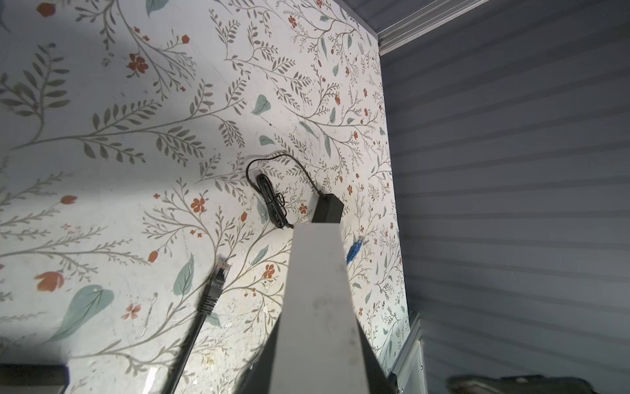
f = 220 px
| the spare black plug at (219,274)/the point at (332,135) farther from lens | The point at (332,135). |
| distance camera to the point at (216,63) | 22.5 cm. |
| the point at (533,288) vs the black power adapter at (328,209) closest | The black power adapter at (328,209). |
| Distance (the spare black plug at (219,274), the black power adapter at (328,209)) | 17.0 cm. |
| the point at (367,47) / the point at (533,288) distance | 61.3 cm. |
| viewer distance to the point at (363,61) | 47.6 cm. |
